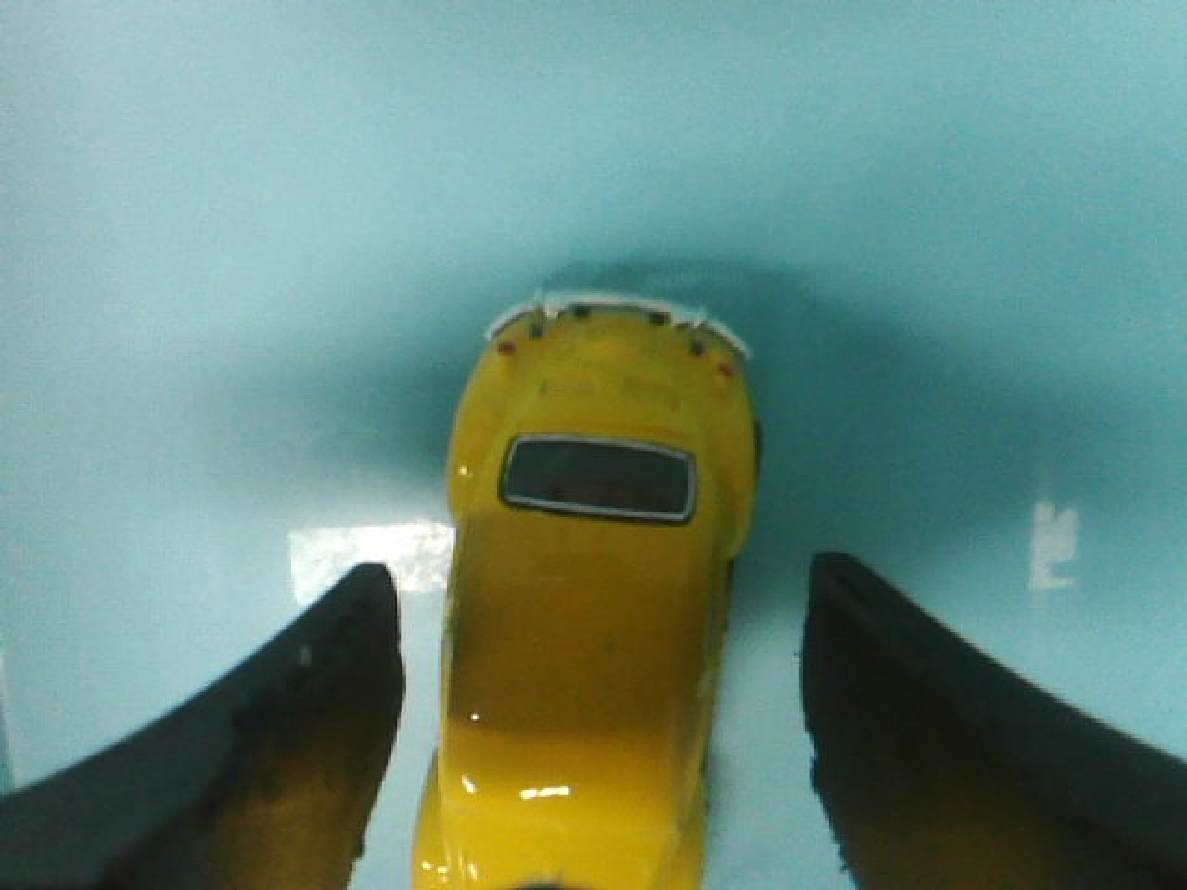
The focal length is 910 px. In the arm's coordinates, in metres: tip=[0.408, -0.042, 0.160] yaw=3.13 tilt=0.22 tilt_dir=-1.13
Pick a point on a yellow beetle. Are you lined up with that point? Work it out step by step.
Yellow beetle: pixel (603, 453)
Spot straight below the gripper: (591, 668)
Offset right in the picture ≈ 0.001 m
Offset up in the picture ≈ 0.028 m
Picture right, in the arm's axes = (cos(yaw), sin(yaw)) = (cos(3.13), sin(3.13)) = (-1.000, 0.012)
Picture up, in the arm's axes = (-sin(yaw), cos(yaw)) = (-0.012, -1.000)
Move = offset right · picture right + offset up · picture up = 0.001 · (-1.000, 0.012) + 0.028 · (-0.012, -1.000) = (-0.001, -0.028) m
Goal = tip + move = (0.408, -0.042) + (-0.001, -0.028) = (0.407, -0.070) m
Distance to move = √((-0.001)² + (-0.028)²) = 0.028 m
Lined up (within 0.02 m)? 0.028 ≥ 0.02, so no
